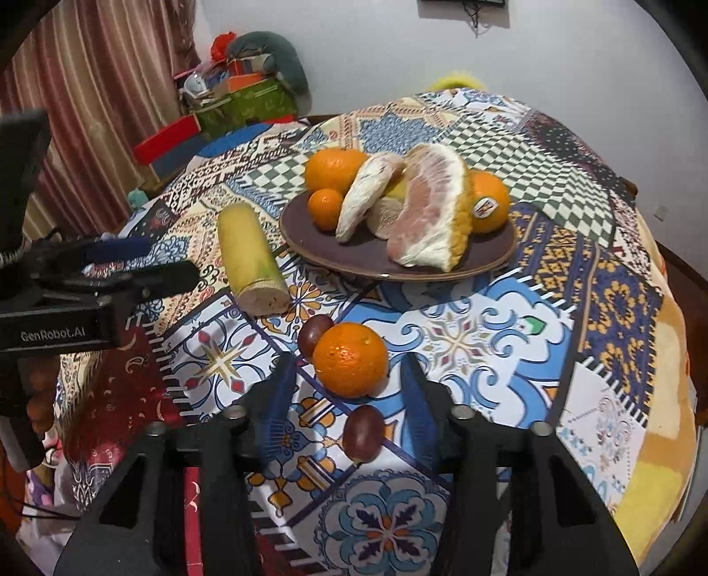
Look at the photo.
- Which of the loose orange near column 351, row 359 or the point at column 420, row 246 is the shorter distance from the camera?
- the loose orange near column 351, row 359
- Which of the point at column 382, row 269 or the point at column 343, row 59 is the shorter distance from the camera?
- the point at column 382, row 269
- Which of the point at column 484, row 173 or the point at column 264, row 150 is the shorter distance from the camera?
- the point at column 484, row 173
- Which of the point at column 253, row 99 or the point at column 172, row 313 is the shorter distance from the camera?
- the point at column 172, row 313
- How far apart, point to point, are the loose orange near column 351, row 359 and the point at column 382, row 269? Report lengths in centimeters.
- roughly 6.8 centimeters
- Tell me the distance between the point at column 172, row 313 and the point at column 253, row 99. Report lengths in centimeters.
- roughly 148.5 centimeters
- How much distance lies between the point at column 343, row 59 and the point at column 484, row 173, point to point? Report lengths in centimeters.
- roughly 144.6 centimeters
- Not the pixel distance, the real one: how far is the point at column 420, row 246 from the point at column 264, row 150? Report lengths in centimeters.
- roughly 32.2 centimeters
